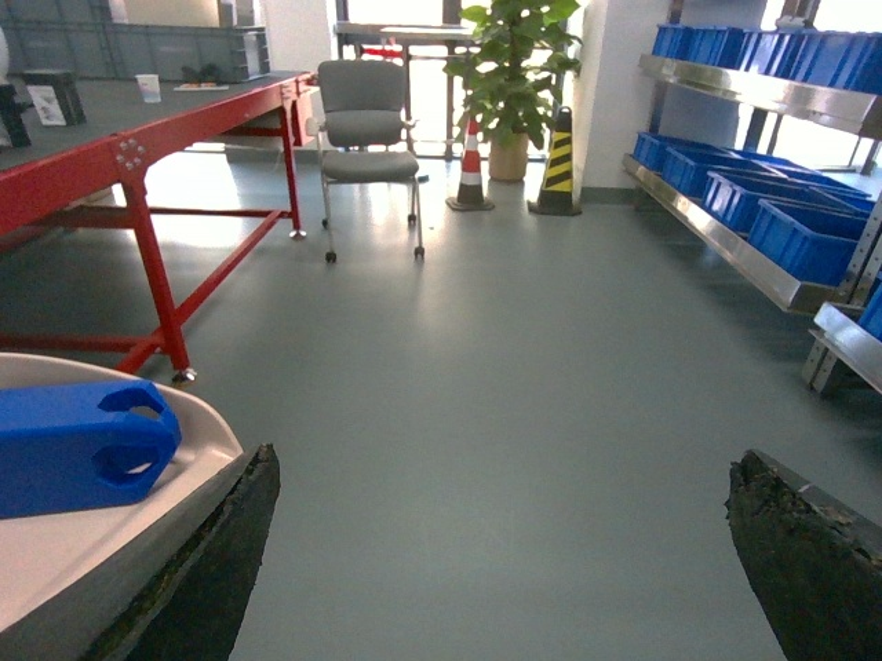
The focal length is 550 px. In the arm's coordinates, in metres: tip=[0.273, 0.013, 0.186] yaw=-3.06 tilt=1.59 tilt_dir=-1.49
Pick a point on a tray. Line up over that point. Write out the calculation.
Tray: pixel (84, 551)
Going straight down, the gripper lands: below the image
Offset right in the image: about -0.170 m
Offset up in the image: about 0.084 m
Image right, in the arm's axes = (cos(yaw), sin(yaw)) = (cos(-3.06), sin(-3.06)) = (-0.997, -0.082)
Image up, in the arm's axes = (-sin(yaw), cos(yaw)) = (0.082, -0.997)
Move = offset right * image right + offset up * image up = -0.170 * (-0.997, -0.082) + 0.084 * (0.082, -0.997) = (0.176, -0.070) m
Target = tip + move = (0.273, 0.013) + (0.176, -0.070) = (0.449, -0.057) m
Length of the move = sqrt(0.176^2 + (-0.070)^2) = 0.189 m
Lined up to begin with (within 0.02 m)? 0.189 >= 0.02, so no
